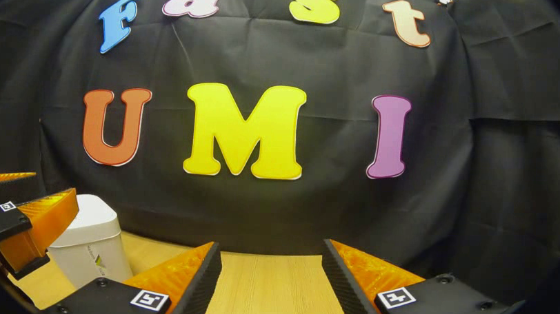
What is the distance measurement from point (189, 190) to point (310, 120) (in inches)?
17.84

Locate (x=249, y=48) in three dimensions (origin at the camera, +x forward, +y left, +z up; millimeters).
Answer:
(636, 98, 400)

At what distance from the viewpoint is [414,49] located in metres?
0.641

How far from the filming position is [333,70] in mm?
650

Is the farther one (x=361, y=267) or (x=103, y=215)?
(x=103, y=215)

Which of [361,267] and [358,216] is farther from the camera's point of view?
[358,216]

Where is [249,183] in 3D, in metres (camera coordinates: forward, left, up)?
(0.663, 0.092, -0.092)

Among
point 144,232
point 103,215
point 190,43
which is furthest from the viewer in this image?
point 144,232

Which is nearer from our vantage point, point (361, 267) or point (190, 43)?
point (361, 267)

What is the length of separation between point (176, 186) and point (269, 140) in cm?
34.3

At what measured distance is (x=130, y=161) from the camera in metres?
0.635

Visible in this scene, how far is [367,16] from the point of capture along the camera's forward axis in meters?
0.648

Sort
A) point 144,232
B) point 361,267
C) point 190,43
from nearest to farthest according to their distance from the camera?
1. point 361,267
2. point 190,43
3. point 144,232

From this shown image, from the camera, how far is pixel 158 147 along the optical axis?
637 mm

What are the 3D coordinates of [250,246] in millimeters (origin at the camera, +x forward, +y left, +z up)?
(738, 106, -371)

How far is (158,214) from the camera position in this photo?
0.669 metres

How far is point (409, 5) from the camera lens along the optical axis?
623mm

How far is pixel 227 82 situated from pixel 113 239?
58.6 cm

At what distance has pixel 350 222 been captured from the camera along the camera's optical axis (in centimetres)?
72.5

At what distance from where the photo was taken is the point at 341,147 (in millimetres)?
665

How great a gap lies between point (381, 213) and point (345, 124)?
15.23 inches

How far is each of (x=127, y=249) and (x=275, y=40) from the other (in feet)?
3.251

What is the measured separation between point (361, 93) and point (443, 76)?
413 mm
